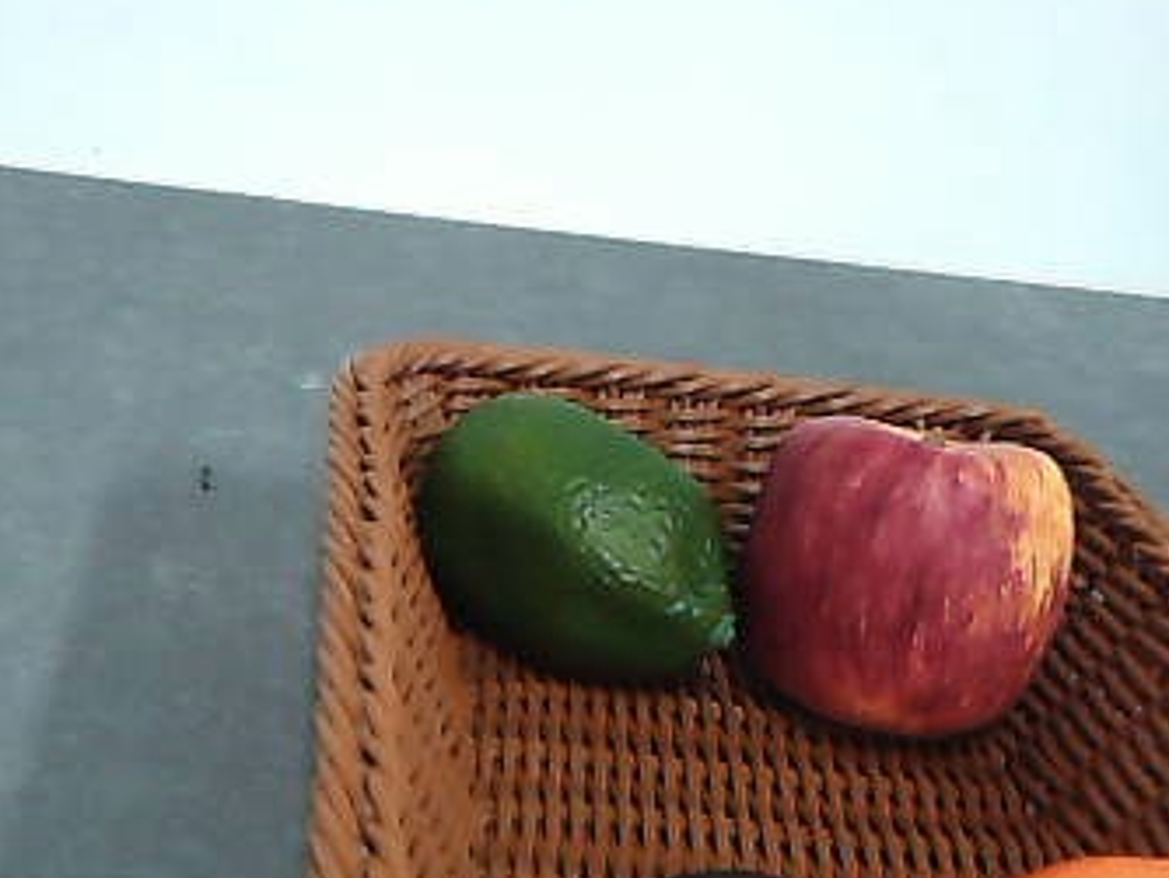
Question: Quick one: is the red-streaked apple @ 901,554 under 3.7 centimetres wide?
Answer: no

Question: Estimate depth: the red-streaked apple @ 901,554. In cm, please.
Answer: In this image, the depth of the red-streaked apple @ 901,554 is roughly 34 centimetres.

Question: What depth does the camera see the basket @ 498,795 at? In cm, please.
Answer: From the viewpoint of this photo, the basket @ 498,795 is 34 centimetres away.

